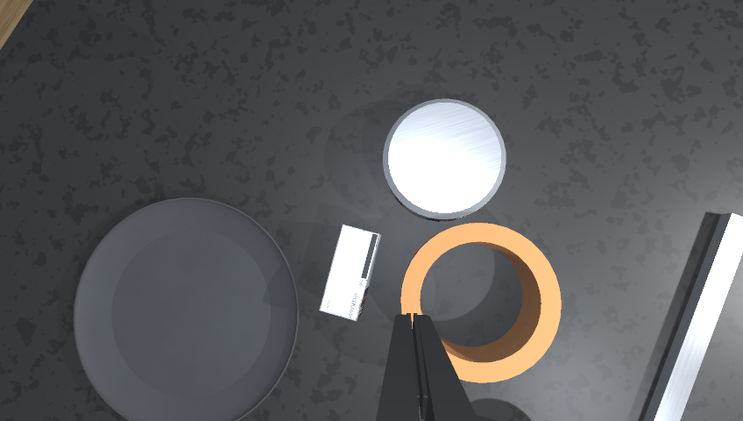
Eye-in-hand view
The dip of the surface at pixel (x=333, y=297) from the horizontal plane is 0 deg.
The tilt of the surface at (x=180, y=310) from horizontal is 0 deg.
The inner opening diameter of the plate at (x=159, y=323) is 6.8 inches.
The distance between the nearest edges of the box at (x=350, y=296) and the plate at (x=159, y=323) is 0.8 inches.
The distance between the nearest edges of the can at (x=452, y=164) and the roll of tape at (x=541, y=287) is 0.2 inches.
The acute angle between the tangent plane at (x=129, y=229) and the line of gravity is 66 deg.
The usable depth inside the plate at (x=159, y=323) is 0.4 inches.
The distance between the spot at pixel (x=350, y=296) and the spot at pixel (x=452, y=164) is 4.5 inches.
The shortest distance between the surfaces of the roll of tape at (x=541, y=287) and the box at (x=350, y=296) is 0.9 inches.
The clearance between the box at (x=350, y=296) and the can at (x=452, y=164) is 1.0 inches.
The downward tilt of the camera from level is 83 deg.
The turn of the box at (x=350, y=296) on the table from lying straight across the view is 75 deg.
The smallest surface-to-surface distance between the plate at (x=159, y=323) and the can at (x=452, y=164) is 3.6 inches.
